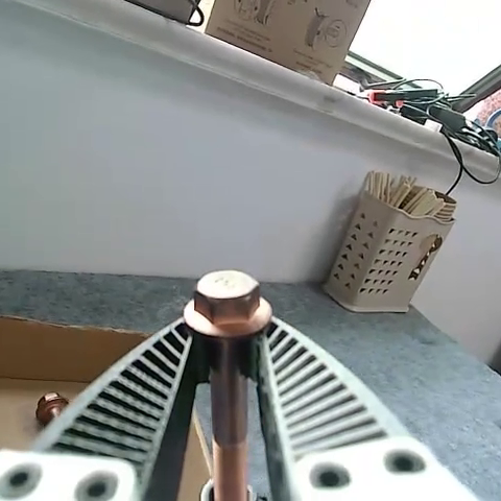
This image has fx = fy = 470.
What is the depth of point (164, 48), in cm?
41.7
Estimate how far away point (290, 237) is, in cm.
64.5
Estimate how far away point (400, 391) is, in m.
0.523
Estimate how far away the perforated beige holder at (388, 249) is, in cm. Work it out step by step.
True size ≈ 15.8 cm
Edge pixels: (365, 310), (405, 211)
Size in the image = √((405 − 365)² + (310 − 211)²) = 107 px
Depth = focal length × true size / size in the image = 470 × 15.8 / 107 = 69.4 cm
